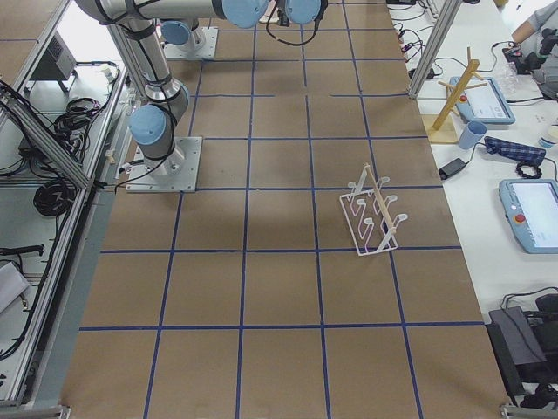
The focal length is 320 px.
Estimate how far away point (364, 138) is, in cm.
130.0
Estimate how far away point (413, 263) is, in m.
1.035
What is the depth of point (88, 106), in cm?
229.5
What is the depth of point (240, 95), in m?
1.424
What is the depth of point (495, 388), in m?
0.860
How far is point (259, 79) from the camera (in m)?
1.467
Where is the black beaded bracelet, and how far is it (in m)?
(539, 173), 1.294 m
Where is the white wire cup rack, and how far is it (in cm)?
(367, 209), 113.6 cm
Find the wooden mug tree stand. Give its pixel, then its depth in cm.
(445, 127), 140.2 cm
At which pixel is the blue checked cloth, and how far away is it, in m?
(509, 149), 1.306 m
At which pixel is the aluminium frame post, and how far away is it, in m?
(444, 23), 1.123 m
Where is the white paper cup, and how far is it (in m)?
(550, 139), 1.305 m
